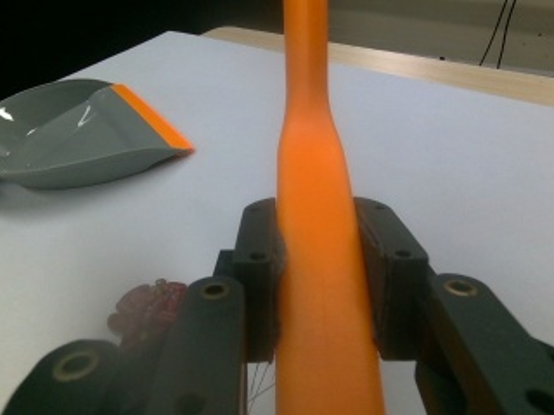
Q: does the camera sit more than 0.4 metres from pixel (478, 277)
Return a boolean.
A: False
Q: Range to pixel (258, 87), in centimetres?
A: It's about 37.8 centimetres away.
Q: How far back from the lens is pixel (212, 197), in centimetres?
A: Estimated at 25.7 centimetres.
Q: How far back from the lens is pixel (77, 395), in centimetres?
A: Maybe 5.1 centimetres.
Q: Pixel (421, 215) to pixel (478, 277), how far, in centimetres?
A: Approximately 4.9 centimetres.
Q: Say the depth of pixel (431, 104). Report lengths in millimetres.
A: 313 millimetres, roughly.
